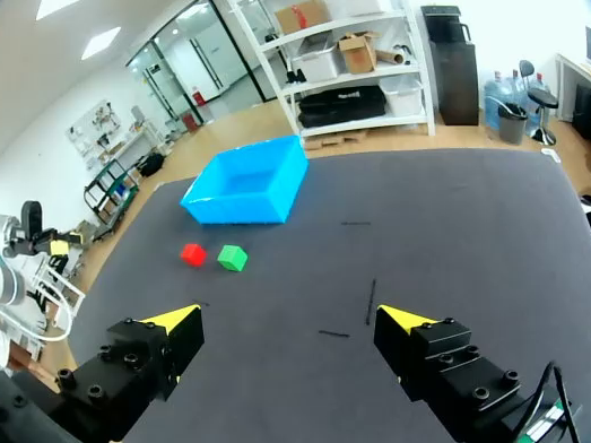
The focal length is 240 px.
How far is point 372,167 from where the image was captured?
414 mm

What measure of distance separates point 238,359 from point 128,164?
15.941 feet

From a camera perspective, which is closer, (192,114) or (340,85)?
(340,85)

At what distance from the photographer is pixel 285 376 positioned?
0.232 m

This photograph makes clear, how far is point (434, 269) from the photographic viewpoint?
250 mm

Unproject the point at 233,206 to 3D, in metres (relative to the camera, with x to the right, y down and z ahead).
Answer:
(-0.107, -0.027, 0.404)

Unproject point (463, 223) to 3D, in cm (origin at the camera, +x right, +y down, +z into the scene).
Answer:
(23.0, 0.1, 26.9)

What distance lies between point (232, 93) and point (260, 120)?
119.9 cm

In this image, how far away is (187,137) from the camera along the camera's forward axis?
4181mm

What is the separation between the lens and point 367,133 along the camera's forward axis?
181.7cm

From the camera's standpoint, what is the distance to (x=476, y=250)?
0.238 m

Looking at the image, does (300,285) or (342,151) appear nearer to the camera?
(300,285)

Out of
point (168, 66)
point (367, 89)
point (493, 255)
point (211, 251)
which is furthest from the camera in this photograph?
point (168, 66)

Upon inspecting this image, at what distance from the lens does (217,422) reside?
0.208 meters

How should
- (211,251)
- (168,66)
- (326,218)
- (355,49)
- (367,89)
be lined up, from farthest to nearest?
1. (168,66)
2. (367,89)
3. (355,49)
4. (211,251)
5. (326,218)

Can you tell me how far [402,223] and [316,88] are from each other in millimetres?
2029

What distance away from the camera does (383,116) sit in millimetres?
1620

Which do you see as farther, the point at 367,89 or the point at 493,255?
the point at 367,89

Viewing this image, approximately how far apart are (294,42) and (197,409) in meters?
2.221

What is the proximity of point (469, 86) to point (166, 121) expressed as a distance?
16.279ft

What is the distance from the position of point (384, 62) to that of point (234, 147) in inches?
75.13

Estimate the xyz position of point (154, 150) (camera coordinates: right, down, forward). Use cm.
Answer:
(-279.1, -141.4, 400.6)

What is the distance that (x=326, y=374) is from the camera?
21.9 cm
